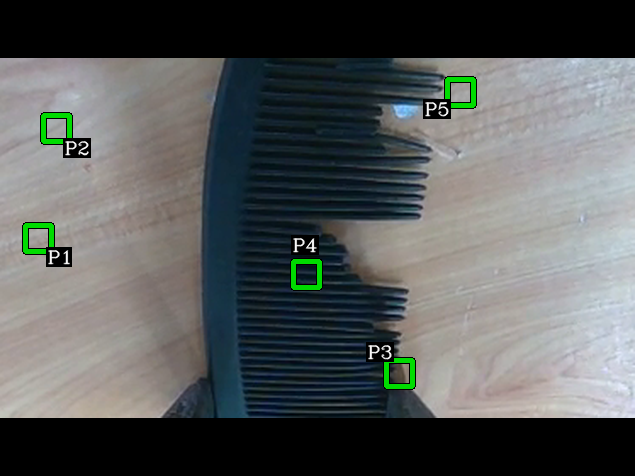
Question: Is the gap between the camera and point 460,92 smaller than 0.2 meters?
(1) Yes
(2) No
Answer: 1

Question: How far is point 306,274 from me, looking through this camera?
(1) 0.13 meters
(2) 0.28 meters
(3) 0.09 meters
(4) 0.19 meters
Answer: 1

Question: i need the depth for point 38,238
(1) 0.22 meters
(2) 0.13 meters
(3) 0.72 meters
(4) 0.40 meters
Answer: 2

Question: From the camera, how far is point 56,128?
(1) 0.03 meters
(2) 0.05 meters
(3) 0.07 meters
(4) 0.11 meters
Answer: 4

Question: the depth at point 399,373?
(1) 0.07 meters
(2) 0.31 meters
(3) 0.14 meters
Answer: 3

